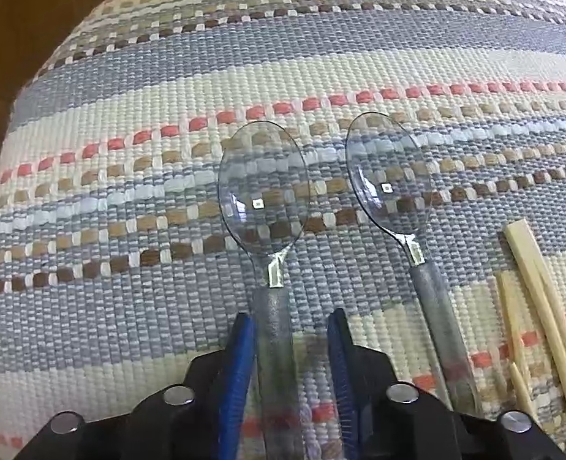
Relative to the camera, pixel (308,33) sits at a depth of 18 cm.
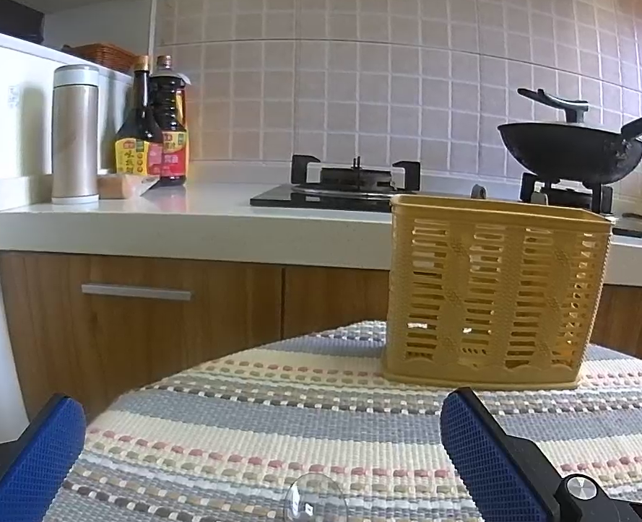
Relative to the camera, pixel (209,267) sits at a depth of 48 cm.
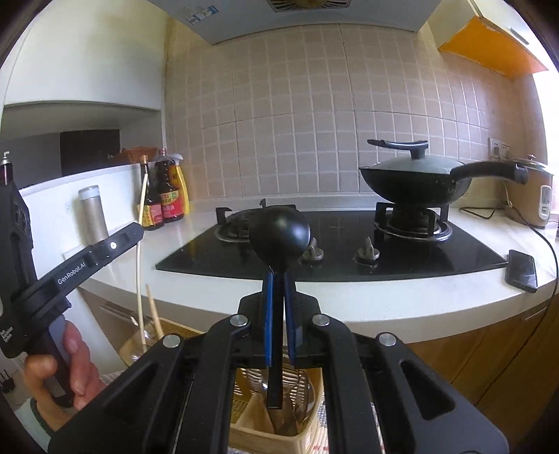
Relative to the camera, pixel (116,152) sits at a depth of 84 cm.
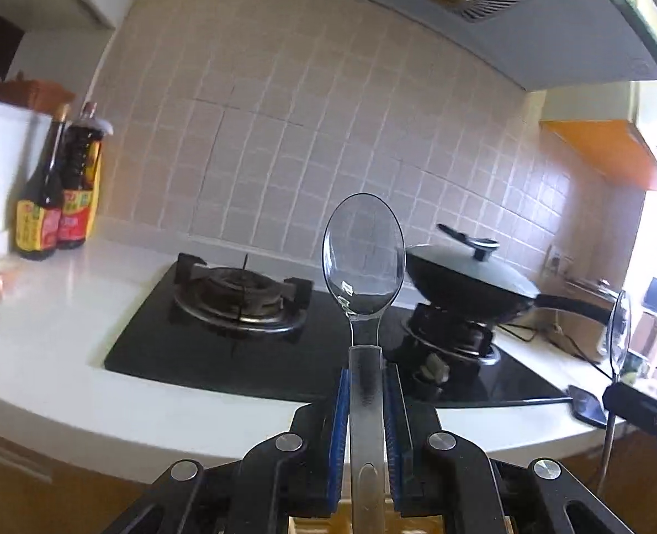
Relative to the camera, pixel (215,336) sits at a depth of 41 cm.
